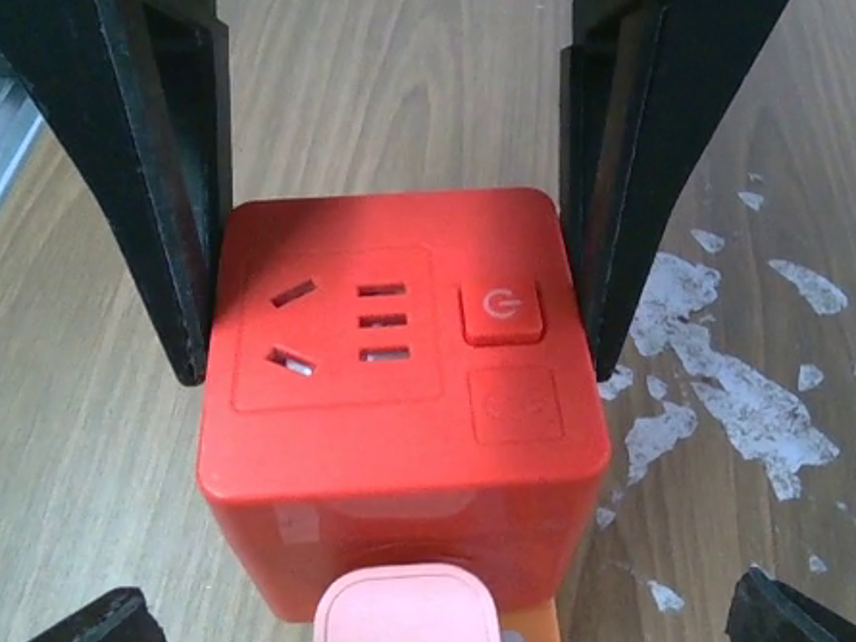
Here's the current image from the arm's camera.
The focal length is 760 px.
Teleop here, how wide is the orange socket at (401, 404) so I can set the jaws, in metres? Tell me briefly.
Something like 0.057 m.
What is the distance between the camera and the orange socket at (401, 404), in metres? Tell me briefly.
About 0.110 m.
